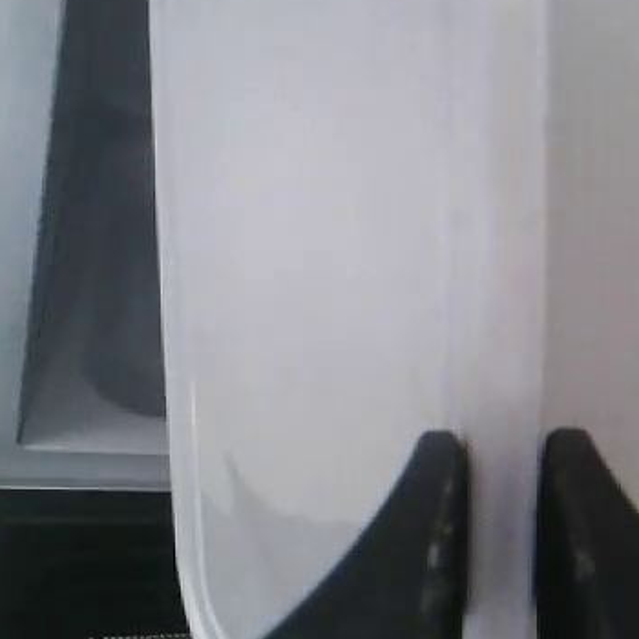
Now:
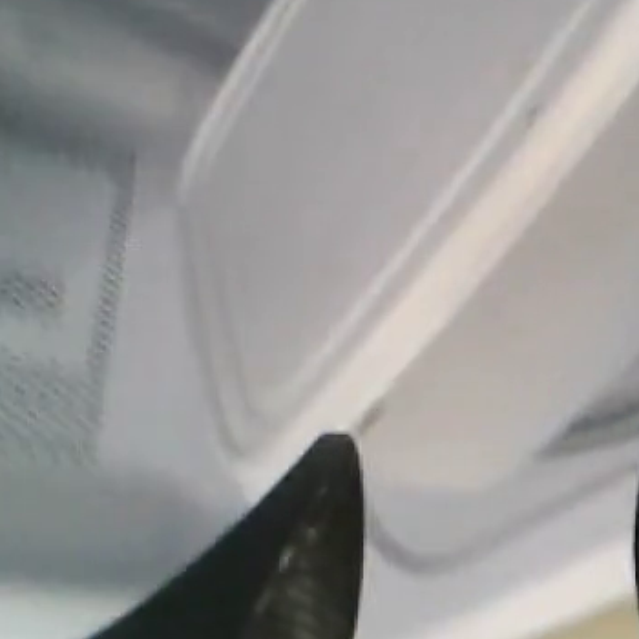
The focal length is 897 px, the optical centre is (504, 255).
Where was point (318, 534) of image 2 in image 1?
on the gripper
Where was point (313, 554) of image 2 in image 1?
on the gripper
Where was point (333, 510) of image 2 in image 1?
on the gripper
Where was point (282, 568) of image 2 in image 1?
on the gripper
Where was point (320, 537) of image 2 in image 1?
on the gripper
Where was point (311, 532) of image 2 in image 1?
on the gripper
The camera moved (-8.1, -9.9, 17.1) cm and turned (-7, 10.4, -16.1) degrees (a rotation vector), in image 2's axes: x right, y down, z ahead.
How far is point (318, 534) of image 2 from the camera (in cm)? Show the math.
Match in image 1: it moves with the camera, so can't triangulate
Depth ~ 9.1 cm
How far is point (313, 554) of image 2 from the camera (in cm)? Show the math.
Match in image 1: it moves with the camera, so can't triangulate
Depth ~ 8.9 cm
